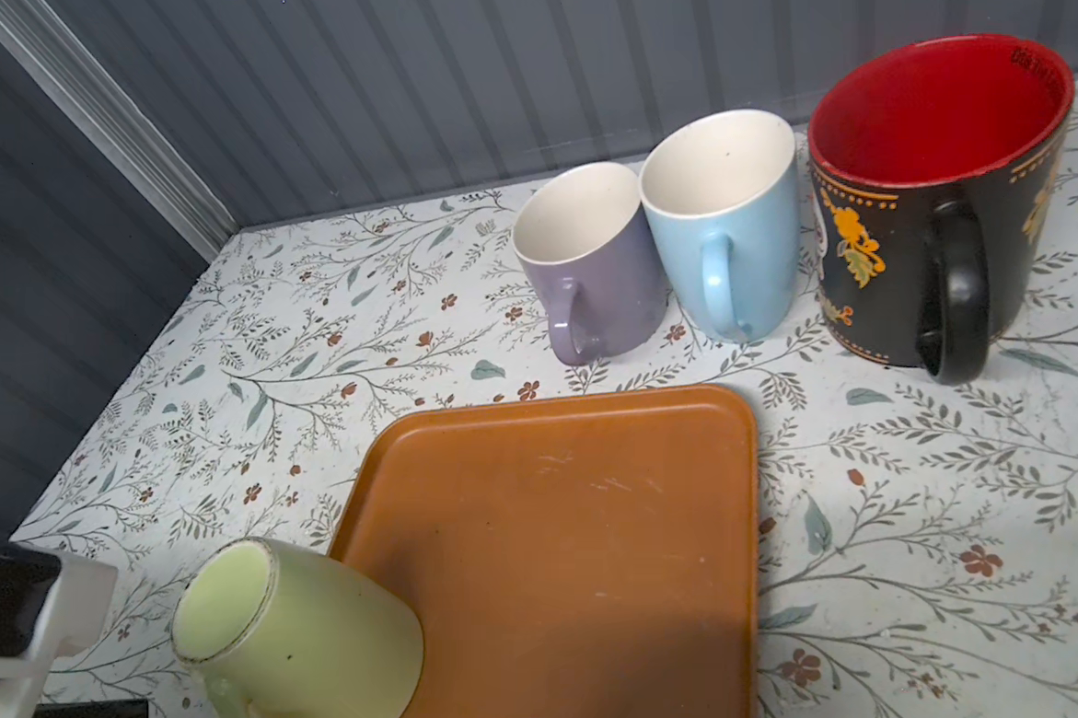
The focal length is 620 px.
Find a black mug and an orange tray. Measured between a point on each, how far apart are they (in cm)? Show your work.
Black mug: pixel (923, 200), depth: about 25.8 cm
Orange tray: pixel (583, 494), depth: about 36.7 cm
Offset in the image plane: about 18.8 cm
Depth offset = 36.7 - 25.8 = 10.9 cm
Total distance = sqrt(offset in the image plane^2 + depth offset^2) = sqrt(18.8^2 + 10.9^2) = 21.7 cm
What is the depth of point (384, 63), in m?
0.580
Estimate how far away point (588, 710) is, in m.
0.297
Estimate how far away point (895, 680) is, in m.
0.261
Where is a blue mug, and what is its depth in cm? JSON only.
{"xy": [725, 218], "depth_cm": 30.4}
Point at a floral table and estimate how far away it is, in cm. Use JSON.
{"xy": [1061, 573], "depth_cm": 26.1}
